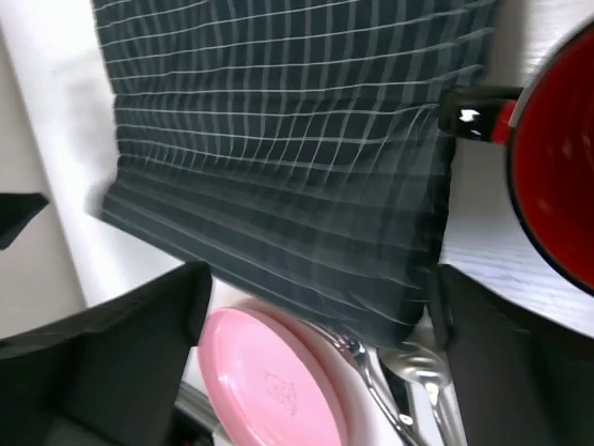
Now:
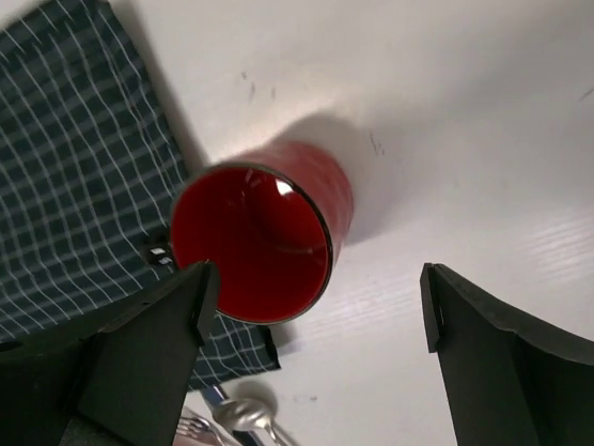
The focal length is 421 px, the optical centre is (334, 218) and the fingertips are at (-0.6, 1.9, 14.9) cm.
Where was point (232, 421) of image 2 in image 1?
[396, 363]
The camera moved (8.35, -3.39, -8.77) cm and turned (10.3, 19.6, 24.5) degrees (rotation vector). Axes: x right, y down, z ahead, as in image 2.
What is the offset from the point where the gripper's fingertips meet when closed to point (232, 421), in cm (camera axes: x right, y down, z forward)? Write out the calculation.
Same point in image 1: (396, 363)
Lens distortion: small
Corrected for the turn = (396, 363) rotated by (-10.3, -19.6, -24.5) degrees = (329, 438)
Shift in x = 329 − 232 = 97 px
Pixels from centre = 329 − 334 = -5 px
Depth = (focal length × move right − pixels from centre × move ahead) ÷ shift = (421 × 8.35 − (-5) × (-8.77)) ÷ 97 = (3515.35 − 43.85) ÷ 97 = 3471.5 ÷ 97 = 35.8 cm
Right of the camera ≈ -8.8 cm
Down from the camera ≈ 17.5 cm
Offset = (right, down, depth) − fingertips = (-8.8, 17.5, 35.8) − (-0.6, 1.9, 14.9) = (-8.2, 15.6, 20.9) cm
Is that point where the fingertips would close? no
